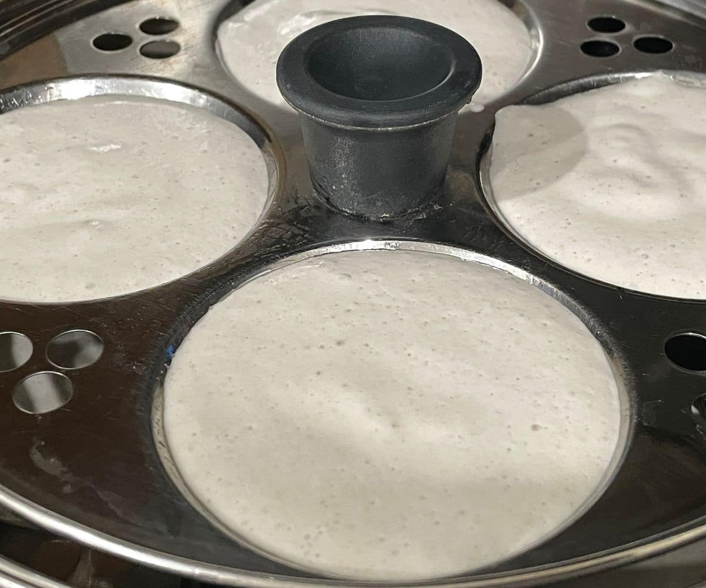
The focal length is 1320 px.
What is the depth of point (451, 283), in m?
0.24
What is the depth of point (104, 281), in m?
0.24
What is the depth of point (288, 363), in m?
0.22
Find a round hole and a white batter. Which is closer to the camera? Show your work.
Round hole: pixel (379, 63), depth ~ 25.3 cm
White batter: pixel (389, 414), depth ~ 21.4 cm
Comparison: 21.4 < 25.3
Closer: white batter
